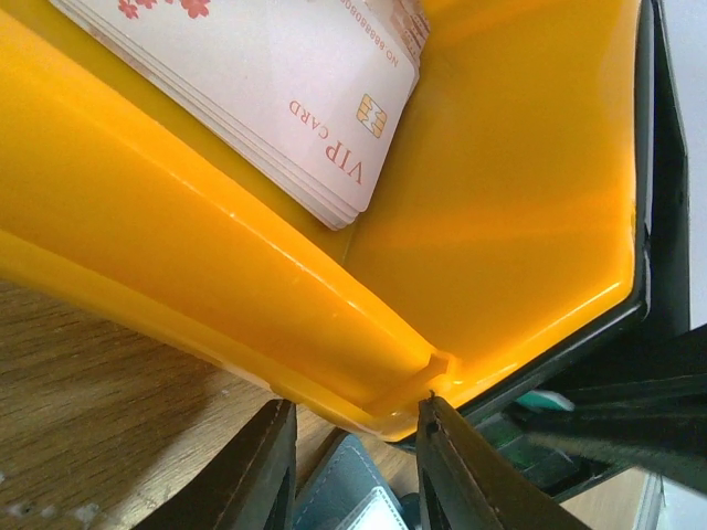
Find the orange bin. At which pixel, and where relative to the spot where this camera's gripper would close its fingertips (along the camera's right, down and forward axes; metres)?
[519,221], offset (0.039, -0.046, 0.007)

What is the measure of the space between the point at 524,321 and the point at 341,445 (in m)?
0.068

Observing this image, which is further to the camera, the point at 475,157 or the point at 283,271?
the point at 475,157

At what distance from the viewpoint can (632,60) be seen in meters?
0.109

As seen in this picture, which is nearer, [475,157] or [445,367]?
[445,367]

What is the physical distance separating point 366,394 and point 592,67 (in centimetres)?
10.2

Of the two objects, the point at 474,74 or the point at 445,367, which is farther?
the point at 474,74

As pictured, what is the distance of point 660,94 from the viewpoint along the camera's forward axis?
18.5cm

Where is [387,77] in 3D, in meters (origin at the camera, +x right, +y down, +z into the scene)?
(0.011, -0.058, 0.131)

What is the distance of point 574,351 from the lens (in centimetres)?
9.4

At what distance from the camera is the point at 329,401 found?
8.6 centimetres

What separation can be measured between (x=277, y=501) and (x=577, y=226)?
0.277ft

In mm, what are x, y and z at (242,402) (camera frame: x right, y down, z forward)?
(-27, 33, 108)

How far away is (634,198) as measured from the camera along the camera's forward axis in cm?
9.3

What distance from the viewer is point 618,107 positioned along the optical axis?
10.3 cm

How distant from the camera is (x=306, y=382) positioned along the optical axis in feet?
0.269

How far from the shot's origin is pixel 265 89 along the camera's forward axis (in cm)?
10.3

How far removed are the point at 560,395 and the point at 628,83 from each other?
0.082 meters
